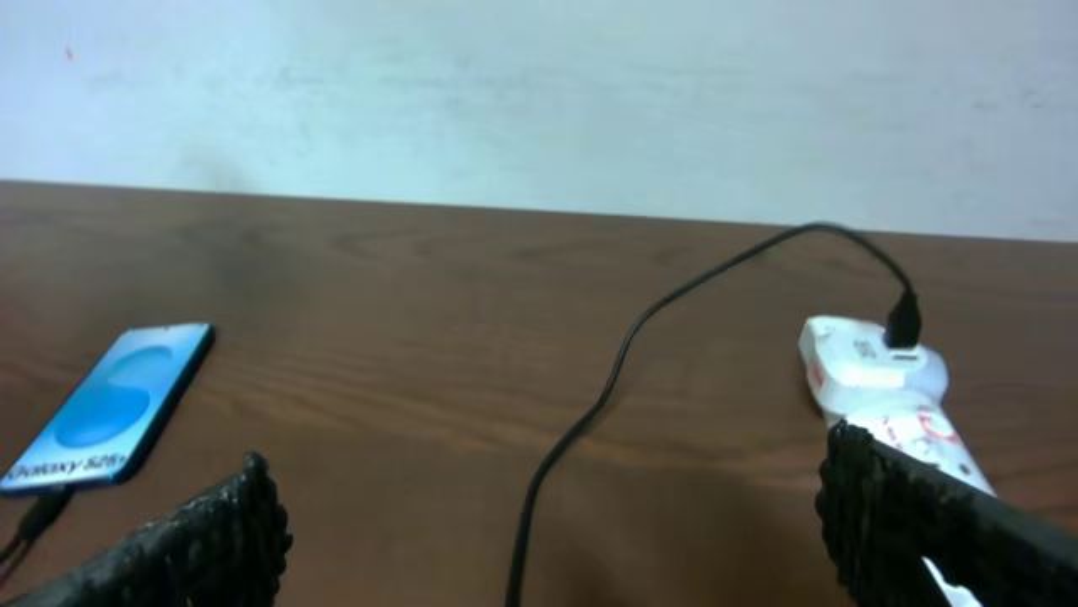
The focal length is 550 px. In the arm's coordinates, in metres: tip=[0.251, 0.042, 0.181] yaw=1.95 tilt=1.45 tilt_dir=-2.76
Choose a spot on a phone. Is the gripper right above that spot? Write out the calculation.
Phone: at (91, 445)
Spot straight below the gripper: below the picture
Error right in the picture: about -0.285 m
Error up in the picture: about 0.182 m
Picture right, in the arm's axes = (cos(yaw), sin(yaw)) = (cos(1.95), sin(1.95)) = (-0.370, 0.929)
Picture up, in the arm's axes = (-sin(yaw), cos(yaw)) = (-0.929, -0.370)
Move = error right * picture right + error up * picture up = -0.285 * (-0.370, 0.929) + 0.182 * (-0.929, -0.370) = (-0.064, -0.332) m
New position = tip + move = (0.251, 0.042) + (-0.064, -0.332) = (0.187, -0.290) m
Distance to move = sqrt((-0.064)^2 + (-0.332)^2) = 0.338 m
Lined up (within 0.02 m)? 0.338 >= 0.02, so no
